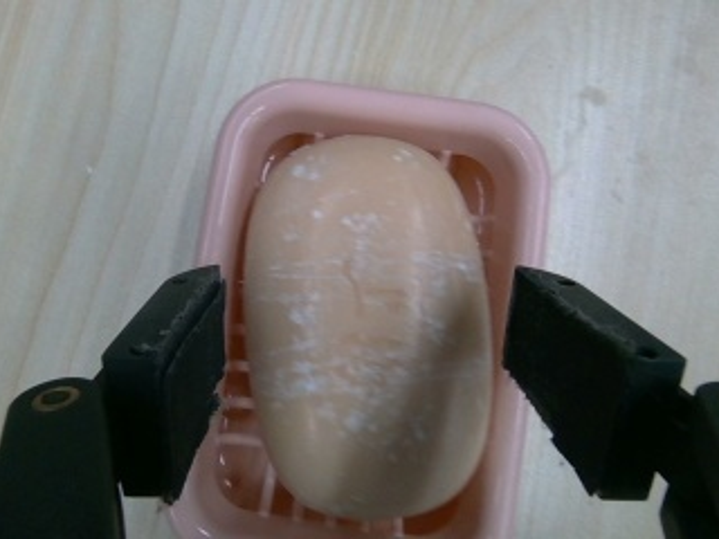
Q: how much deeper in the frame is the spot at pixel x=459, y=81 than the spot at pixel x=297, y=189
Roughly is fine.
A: 50 millimetres.
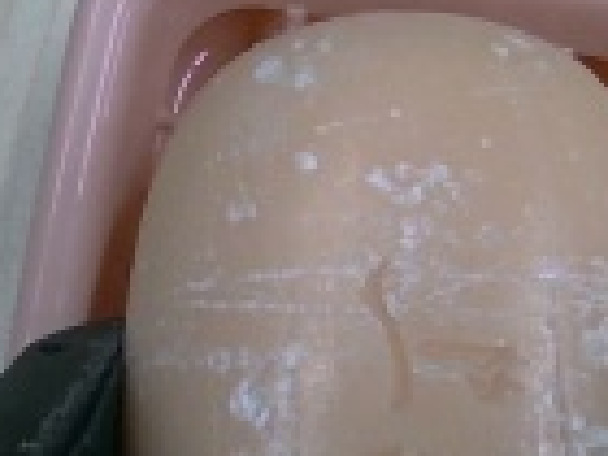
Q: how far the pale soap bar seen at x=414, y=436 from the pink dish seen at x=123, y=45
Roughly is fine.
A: 65 millimetres.
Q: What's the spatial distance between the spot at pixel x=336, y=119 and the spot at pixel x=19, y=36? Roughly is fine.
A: 83 millimetres.
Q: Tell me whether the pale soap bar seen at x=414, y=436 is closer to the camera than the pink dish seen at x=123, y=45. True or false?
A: True.
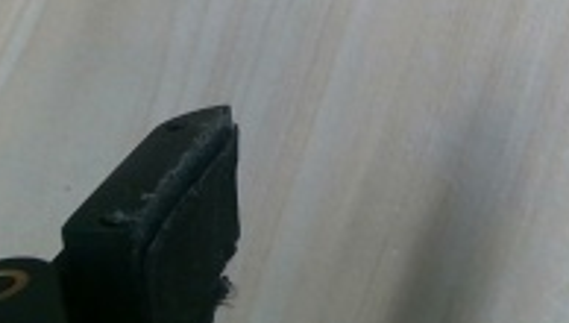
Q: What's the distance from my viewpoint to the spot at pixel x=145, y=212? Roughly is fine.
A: 73 millimetres.
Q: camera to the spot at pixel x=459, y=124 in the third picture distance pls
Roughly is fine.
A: 149 millimetres.
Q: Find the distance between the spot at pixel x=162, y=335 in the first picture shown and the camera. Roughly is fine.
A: 69 millimetres.
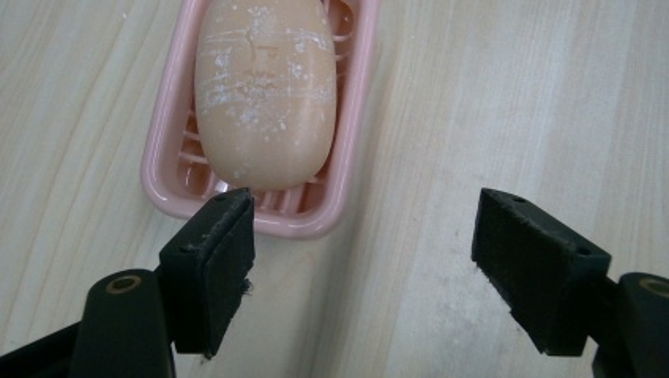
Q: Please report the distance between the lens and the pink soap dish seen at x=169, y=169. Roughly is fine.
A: 145 millimetres.
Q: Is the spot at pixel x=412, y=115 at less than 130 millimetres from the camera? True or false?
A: False.
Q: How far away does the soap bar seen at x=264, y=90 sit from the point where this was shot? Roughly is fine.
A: 129 millimetres.
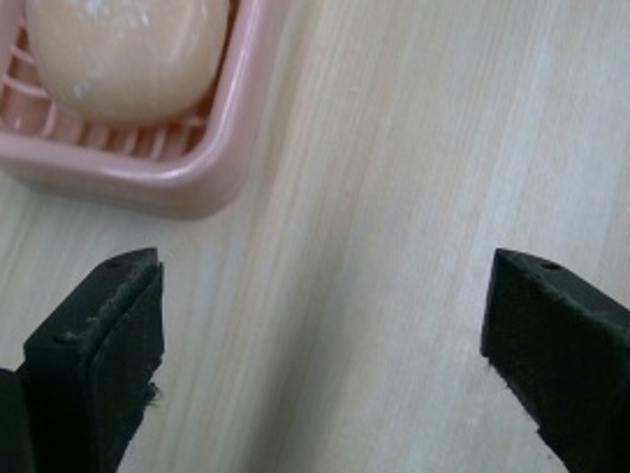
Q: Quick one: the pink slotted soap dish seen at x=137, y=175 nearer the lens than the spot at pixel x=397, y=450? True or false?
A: True.
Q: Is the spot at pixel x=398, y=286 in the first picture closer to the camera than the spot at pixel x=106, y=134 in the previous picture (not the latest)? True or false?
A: True.
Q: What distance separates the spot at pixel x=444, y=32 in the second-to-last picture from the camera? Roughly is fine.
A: 179 millimetres.
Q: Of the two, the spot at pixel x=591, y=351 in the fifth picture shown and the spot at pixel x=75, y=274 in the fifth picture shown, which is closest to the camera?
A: The spot at pixel x=591, y=351 in the fifth picture shown.
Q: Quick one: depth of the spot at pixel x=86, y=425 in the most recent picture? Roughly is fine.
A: 66 millimetres.
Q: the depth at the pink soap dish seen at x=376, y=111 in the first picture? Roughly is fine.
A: 123 millimetres.
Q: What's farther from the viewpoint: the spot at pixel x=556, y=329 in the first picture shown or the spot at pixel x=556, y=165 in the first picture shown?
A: The spot at pixel x=556, y=165 in the first picture shown.
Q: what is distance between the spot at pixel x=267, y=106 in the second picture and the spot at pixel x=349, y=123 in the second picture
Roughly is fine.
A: 8 millimetres.
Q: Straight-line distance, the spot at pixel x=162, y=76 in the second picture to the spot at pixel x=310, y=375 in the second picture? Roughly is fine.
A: 58 millimetres.
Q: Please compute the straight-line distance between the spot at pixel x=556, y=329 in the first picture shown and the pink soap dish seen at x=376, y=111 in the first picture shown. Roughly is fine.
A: 69 millimetres.
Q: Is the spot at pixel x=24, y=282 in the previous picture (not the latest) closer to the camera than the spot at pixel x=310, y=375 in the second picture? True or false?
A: False.
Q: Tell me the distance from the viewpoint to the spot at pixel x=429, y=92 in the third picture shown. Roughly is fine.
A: 150 millimetres.
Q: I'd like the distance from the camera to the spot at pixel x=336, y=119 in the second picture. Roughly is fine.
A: 83 millimetres.
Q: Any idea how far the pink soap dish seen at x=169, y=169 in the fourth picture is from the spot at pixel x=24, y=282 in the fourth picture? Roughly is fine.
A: 100 millimetres.
